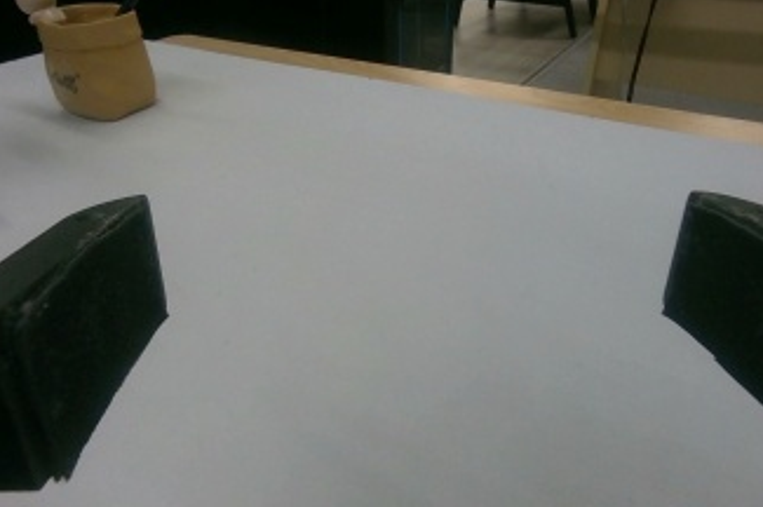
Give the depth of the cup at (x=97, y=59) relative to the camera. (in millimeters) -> That's 389 millimeters.
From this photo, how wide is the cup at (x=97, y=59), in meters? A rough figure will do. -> Around 0.08 meters, I'd say.
